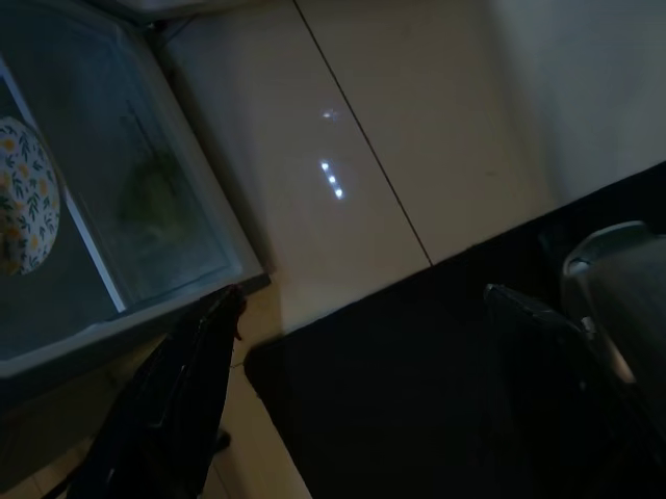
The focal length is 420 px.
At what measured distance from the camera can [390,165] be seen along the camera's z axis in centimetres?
66.4

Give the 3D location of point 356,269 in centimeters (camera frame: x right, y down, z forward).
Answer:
(4.0, 3.3, 70.0)

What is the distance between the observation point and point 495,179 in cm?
62.2

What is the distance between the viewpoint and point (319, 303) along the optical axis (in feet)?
2.38

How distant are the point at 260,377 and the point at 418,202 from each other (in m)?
0.43

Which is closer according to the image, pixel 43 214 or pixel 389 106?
pixel 43 214

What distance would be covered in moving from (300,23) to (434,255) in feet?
1.42

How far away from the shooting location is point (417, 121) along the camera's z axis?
2.108 ft

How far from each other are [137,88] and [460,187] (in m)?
0.53

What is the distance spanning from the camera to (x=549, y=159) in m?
0.59

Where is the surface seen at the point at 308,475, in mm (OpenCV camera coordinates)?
(-46, 426, 779)

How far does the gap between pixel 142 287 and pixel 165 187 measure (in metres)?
0.19

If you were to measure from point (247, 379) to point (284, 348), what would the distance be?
0.359ft

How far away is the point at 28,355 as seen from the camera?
13.37 inches

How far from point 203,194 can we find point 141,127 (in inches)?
5.32

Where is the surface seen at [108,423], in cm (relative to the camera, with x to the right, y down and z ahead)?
(-3.7, 2.8, 6.7)

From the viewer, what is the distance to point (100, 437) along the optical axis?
0.214ft

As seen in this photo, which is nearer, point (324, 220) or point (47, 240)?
point (47, 240)

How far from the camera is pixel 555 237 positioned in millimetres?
598

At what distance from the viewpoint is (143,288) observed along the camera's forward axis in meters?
0.50

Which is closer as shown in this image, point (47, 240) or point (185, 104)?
point (47, 240)
